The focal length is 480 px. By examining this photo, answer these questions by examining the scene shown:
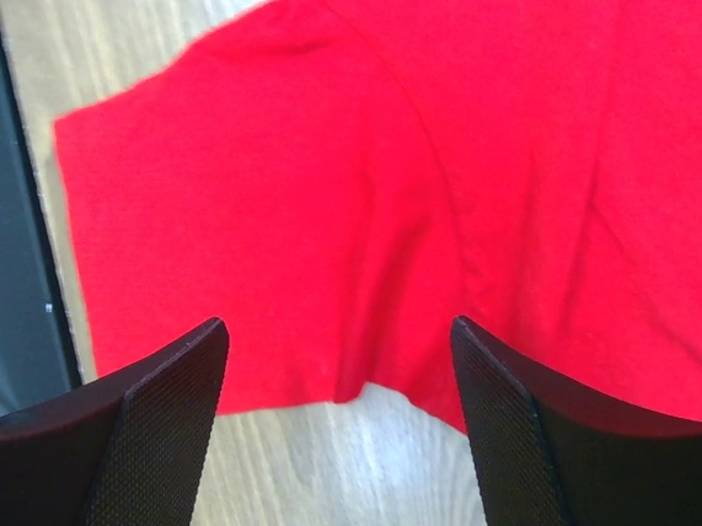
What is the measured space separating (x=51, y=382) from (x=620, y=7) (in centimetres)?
31.7

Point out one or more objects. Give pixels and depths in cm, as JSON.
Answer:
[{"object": "red t-shirt", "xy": [328, 214], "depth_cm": 21.1}]

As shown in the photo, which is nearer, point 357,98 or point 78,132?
point 357,98

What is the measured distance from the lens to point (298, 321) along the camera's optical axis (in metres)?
0.22

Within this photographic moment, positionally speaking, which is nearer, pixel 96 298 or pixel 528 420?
pixel 528 420

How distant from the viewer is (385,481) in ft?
0.70

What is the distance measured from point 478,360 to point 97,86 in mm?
228

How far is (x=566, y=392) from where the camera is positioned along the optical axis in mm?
87

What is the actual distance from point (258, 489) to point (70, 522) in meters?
0.17

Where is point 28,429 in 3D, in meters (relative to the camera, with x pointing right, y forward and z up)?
(-0.047, 0.070, -0.024)

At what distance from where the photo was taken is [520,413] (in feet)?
0.29

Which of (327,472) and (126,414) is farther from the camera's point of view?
(327,472)

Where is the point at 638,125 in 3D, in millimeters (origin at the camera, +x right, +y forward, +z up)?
(107, 178, 51)

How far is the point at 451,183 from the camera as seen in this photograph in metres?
0.20

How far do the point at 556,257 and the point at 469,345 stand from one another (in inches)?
3.19

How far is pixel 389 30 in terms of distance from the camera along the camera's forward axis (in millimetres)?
197

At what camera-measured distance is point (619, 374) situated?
0.18m

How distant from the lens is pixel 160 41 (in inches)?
9.01
